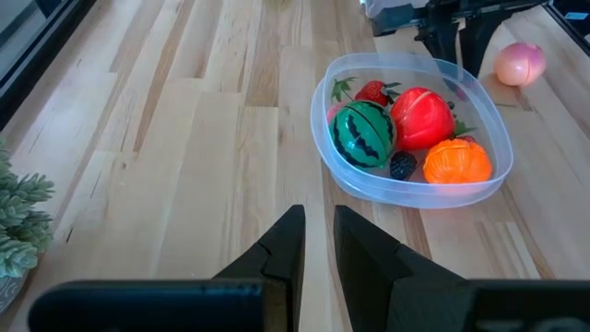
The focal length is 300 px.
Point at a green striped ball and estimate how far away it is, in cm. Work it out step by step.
Position in the image: (362, 132)
Endpoints: (361, 100), (361, 169)
Size in pixels = 169 − 100 = 69 px
Physical size ≈ 5.7 cm
Depth = focal length × physical size / size in pixels = 300 × 5.7 / 69 = 24.8 cm
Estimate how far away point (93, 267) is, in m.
0.228
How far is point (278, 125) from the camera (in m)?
0.319
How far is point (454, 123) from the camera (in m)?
0.262
